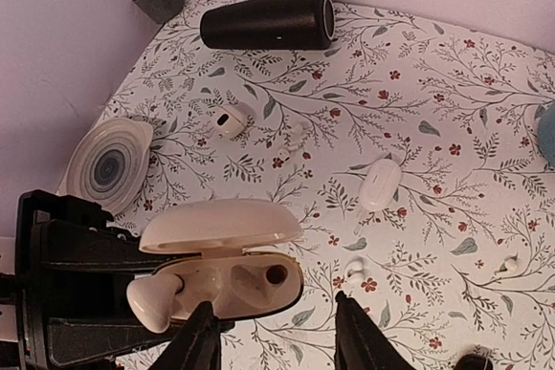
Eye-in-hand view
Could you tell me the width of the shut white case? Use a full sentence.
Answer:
The shut white case is approximately 3.9 cm in width.
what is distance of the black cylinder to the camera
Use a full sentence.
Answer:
From the lens, the black cylinder is about 46.1 cm away.
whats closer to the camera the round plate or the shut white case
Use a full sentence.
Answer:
Measured from the camera, the closer of the round plate and the shut white case is the shut white case.
